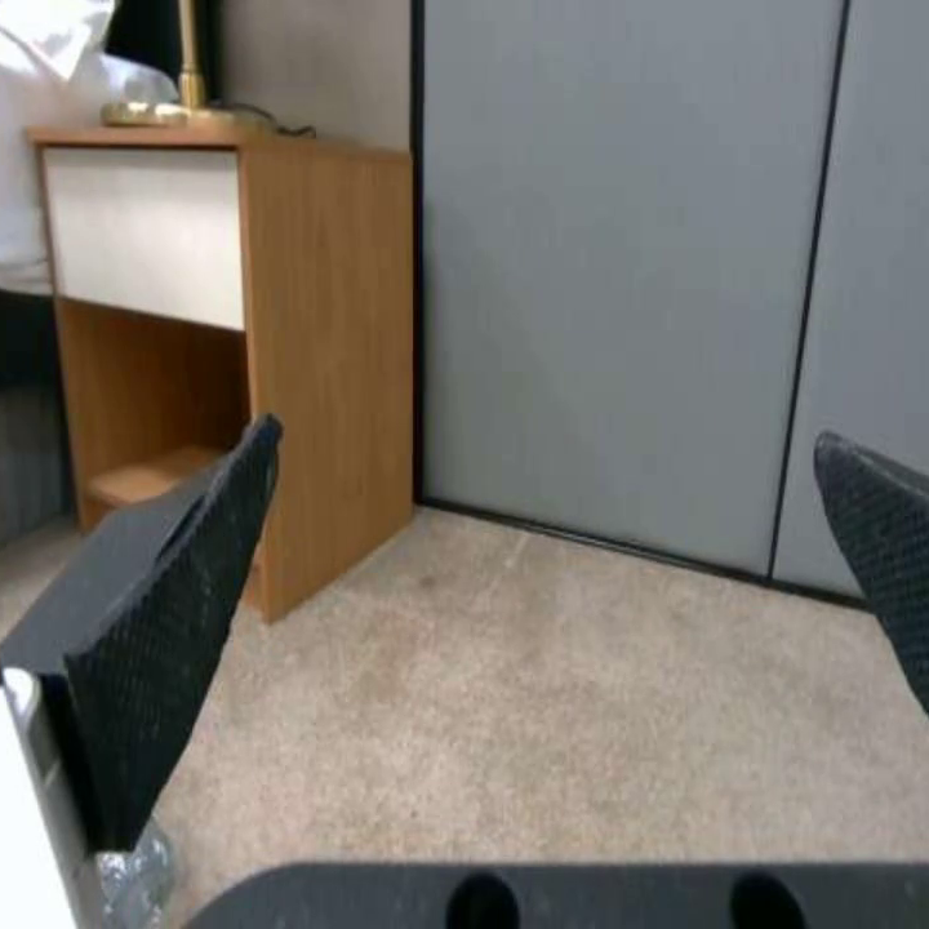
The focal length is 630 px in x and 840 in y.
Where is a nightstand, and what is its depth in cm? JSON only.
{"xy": [232, 266], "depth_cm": 68.9}
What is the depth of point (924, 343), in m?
0.781
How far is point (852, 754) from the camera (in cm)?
63.8
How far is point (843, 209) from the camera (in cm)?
78.4
